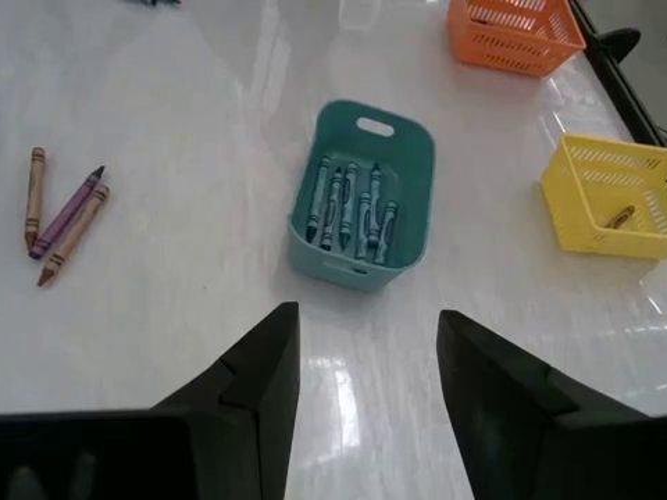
closest to cam between the surface at (254, 111) and the surface at (310, 379)?
=> surface at (310, 379)
What's the z-distance of the teal basket at (357, 207) from the camera, in inches?
=> 16
From the camera's point of view, which is nearer: the surface at (52, 46) or the surface at (39, 156)?
=> surface at (39, 156)
